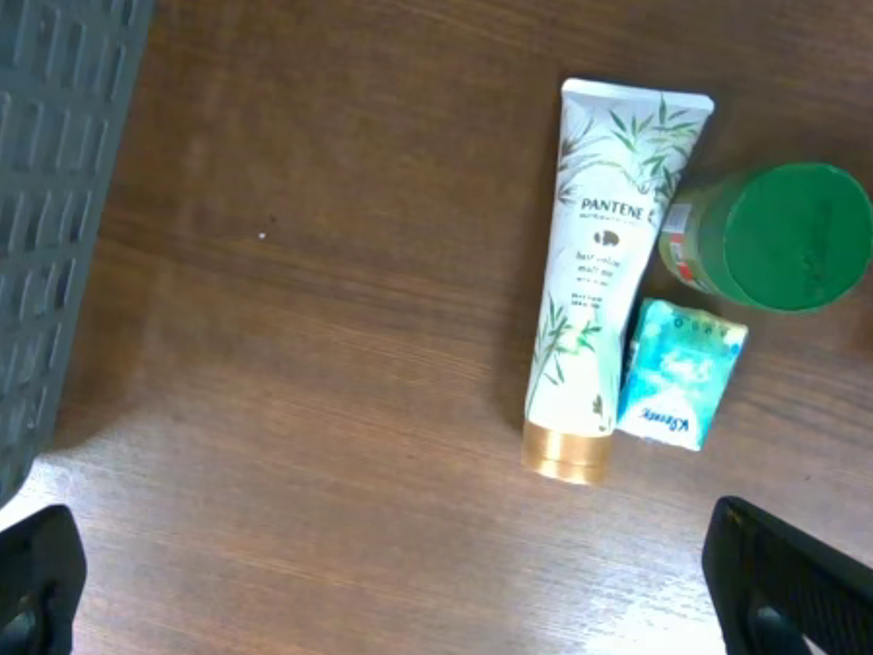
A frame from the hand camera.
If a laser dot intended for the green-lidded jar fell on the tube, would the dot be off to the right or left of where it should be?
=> Left.
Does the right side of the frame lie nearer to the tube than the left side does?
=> Yes.
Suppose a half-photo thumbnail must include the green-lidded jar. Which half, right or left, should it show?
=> Right.
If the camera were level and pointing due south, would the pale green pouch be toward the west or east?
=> West.
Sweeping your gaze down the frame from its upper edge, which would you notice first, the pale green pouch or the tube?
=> The tube.
